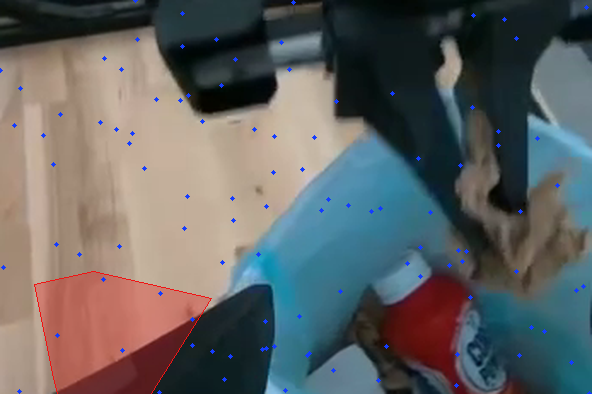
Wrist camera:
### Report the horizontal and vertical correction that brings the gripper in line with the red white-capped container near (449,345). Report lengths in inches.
1.4 inches right, then 6.3 inches down

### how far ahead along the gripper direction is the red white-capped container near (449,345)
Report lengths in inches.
8.6 inches

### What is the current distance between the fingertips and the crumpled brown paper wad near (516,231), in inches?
3.5 inches

